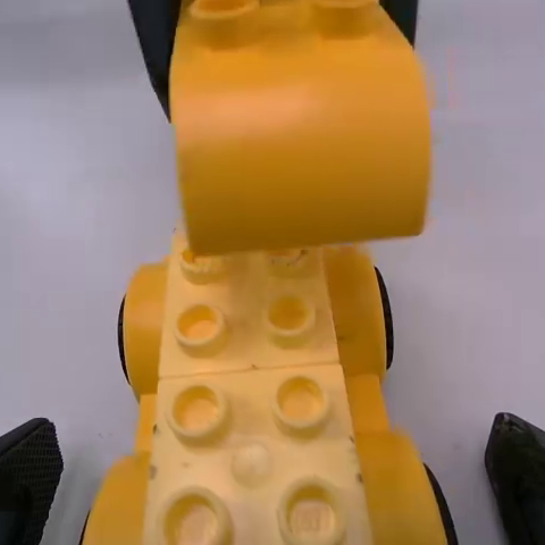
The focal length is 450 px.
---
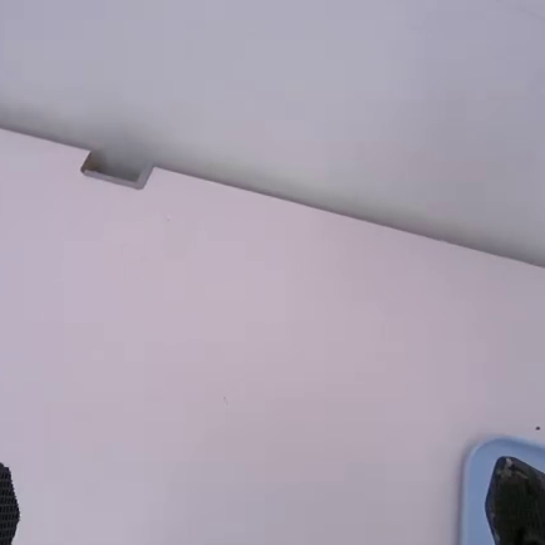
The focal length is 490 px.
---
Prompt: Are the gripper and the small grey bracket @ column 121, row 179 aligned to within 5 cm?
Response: nope

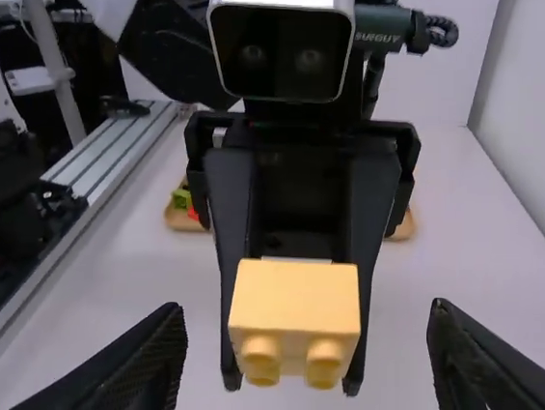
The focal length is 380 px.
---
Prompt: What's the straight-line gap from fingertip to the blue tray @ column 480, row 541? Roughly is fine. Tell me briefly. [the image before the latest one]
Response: 33 cm.

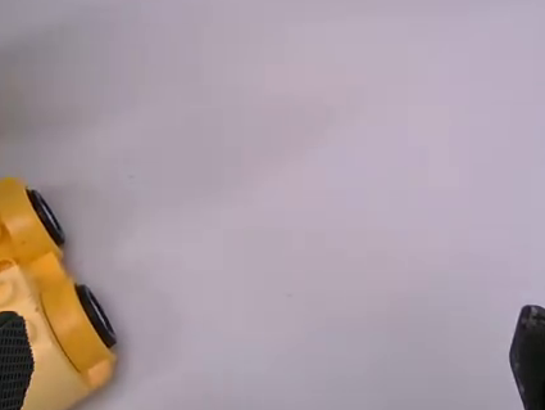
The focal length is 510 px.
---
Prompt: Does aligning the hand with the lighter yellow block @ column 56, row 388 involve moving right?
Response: nope

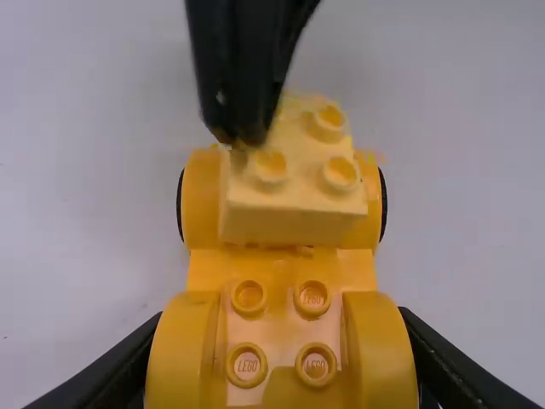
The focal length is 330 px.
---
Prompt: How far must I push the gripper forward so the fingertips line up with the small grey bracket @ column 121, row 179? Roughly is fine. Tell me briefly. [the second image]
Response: The small grey bracket @ column 121, row 179 is 41 cm ahead.

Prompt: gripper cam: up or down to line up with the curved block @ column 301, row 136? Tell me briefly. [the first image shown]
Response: Looks like up.

